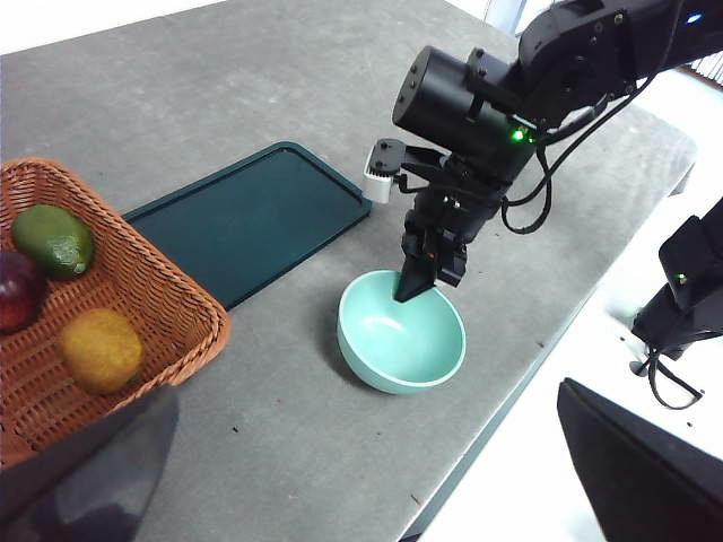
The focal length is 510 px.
Input: On a round trip from its current spot to the green fruit at <52, 239> and back, does the gripper's outbound leg head left in the camera view?
1: yes
2: no
Output: 1
Input: Which way, right or left, should a helper shove the green fruit at <52, 239>, as seen by the camera, so the gap between it and the gripper shrinks?
1: left
2: right
Output: 2
